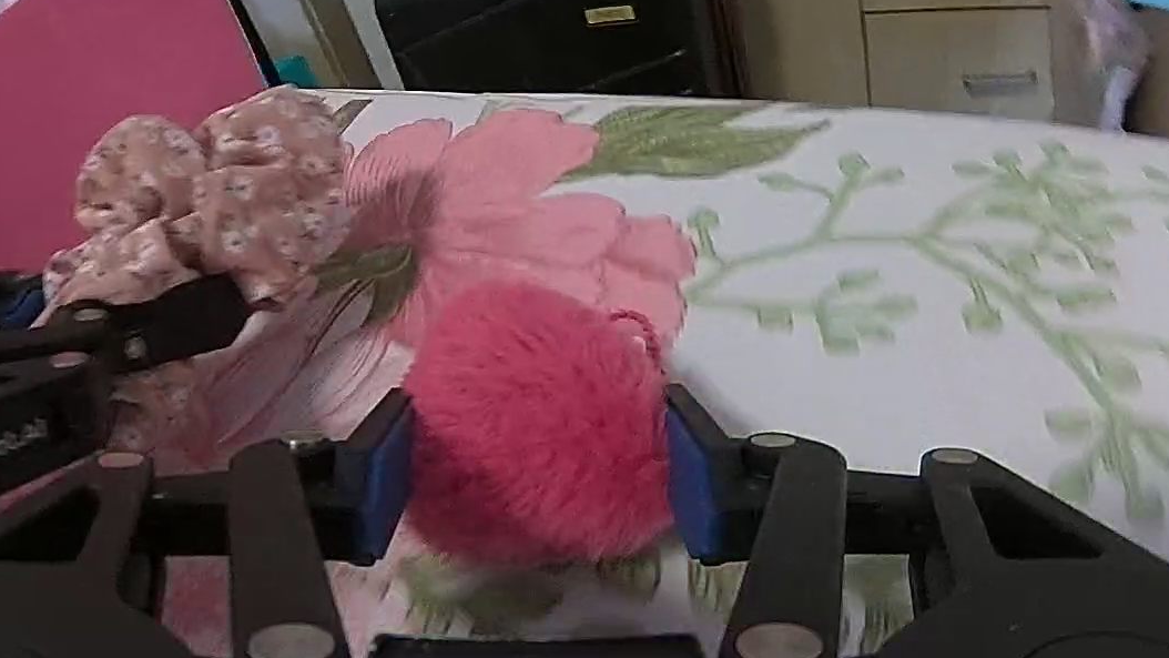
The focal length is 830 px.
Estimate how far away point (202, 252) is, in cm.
19.1
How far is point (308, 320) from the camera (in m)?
0.245
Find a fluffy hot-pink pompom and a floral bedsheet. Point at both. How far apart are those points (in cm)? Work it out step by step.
Fluffy hot-pink pompom: at (536, 396), depth ≈ 13.3 cm
Floral bedsheet: at (1085, 306), depth ≈ 16.9 cm
Gap in the image plane ≈ 13.4 cm
Depth gap = 16.9 - 13.3 = 3.6 cm
Distance = √(gap in the image plane² + depth gap²) = √(13.4² + 3.6²) = 13.9 cm
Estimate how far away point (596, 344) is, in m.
0.140
